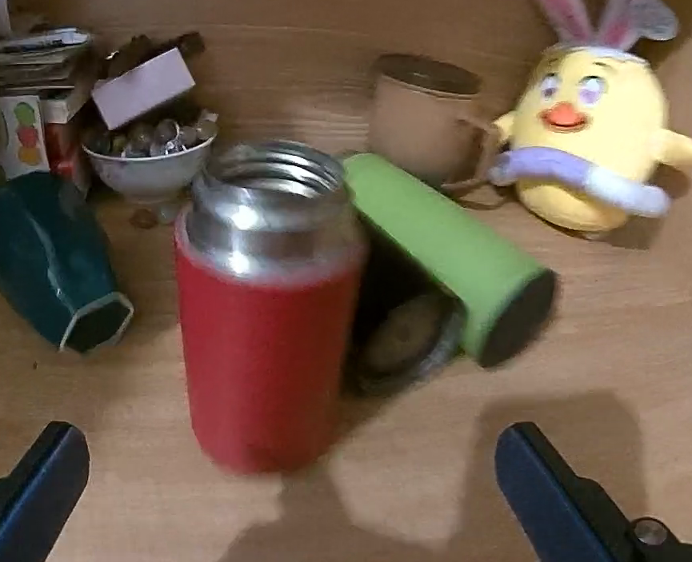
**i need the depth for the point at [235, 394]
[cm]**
15.6 cm.

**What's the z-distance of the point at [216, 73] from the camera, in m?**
0.387 m.

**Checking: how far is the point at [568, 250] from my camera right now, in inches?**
15.4 in.

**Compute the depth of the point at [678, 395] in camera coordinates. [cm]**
25.8 cm.

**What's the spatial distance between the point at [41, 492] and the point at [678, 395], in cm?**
33.1 cm.

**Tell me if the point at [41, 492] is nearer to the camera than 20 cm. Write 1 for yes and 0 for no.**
1

